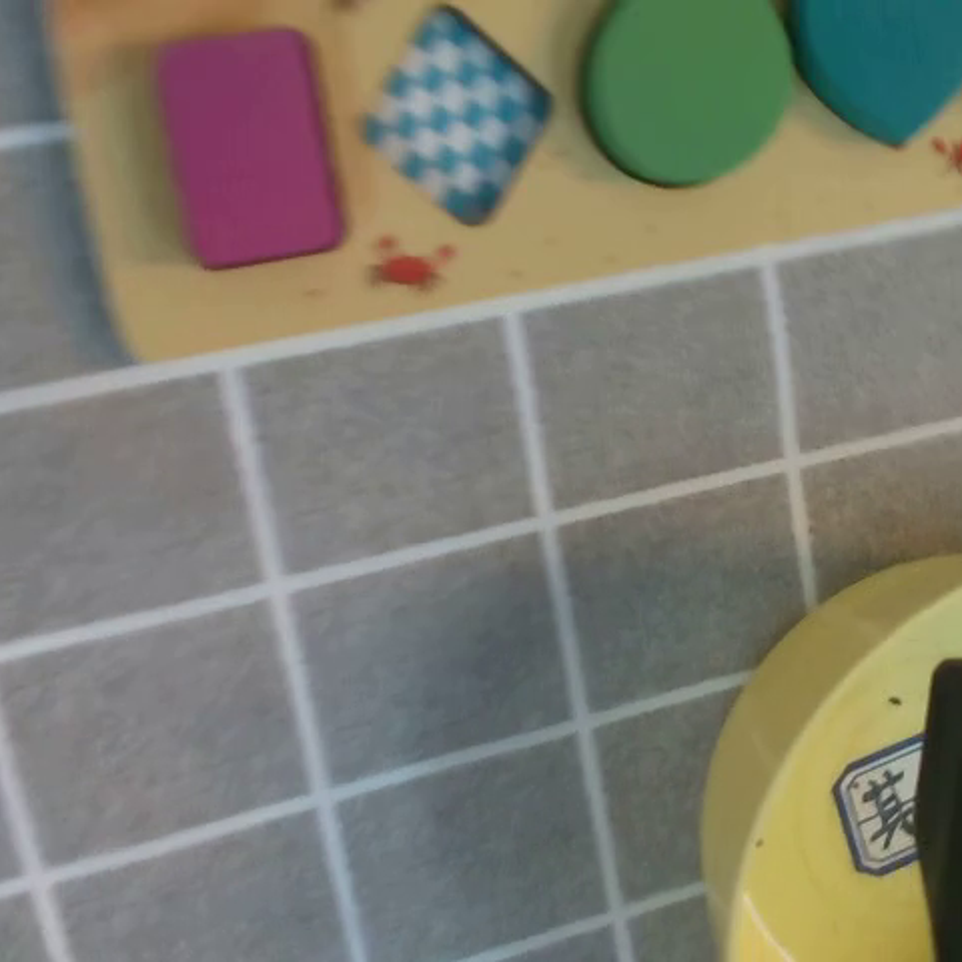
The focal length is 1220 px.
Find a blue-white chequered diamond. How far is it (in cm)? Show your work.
Position in the image: (457, 111)
Edges: (396, 64), (519, 168)
Apparent span = √((519 - 396)² + (168 - 64)²) = 161 px
True span ≈ 2.5 cm
Depth = focal length · true span / apparent span = 1220 · 2.5 / 161 = 18.9 cm
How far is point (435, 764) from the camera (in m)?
0.21
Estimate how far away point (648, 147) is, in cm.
19.7
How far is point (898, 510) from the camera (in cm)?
22.9
